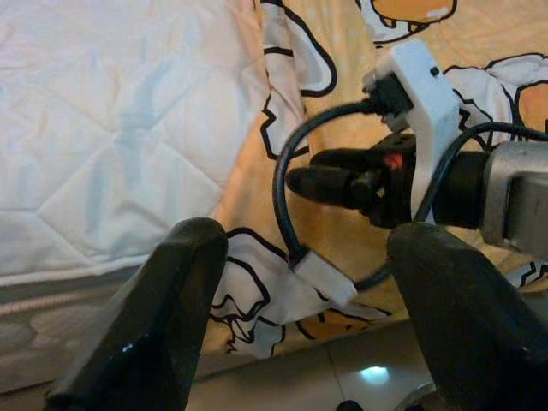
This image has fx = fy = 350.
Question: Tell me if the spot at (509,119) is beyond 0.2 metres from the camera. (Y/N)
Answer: Y.

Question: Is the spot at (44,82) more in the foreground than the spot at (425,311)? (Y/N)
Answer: N.

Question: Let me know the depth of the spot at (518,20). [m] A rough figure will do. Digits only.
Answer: 0.46

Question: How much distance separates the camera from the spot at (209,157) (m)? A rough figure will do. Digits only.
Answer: 0.30

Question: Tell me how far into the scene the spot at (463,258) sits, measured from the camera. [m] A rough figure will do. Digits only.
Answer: 0.07

